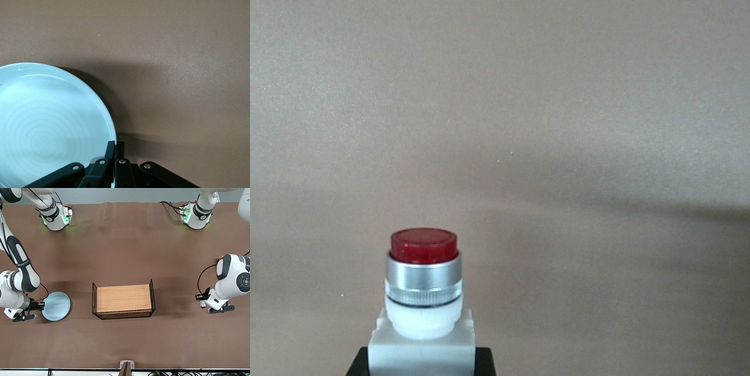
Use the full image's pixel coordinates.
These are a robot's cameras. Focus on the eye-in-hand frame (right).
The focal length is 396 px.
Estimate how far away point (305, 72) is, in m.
0.24
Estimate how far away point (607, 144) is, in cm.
25.0
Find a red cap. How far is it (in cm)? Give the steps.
Position in the image: (421, 245)
Endpoints: (390, 245), (457, 245)
Span in pixels = 457 - 390 = 67 px
Physical span ≈ 2.3 cm
Depth = focal length · physical span / span in pixels = 396 · 2.3 / 67 = 13.6 cm
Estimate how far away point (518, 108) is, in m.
0.24
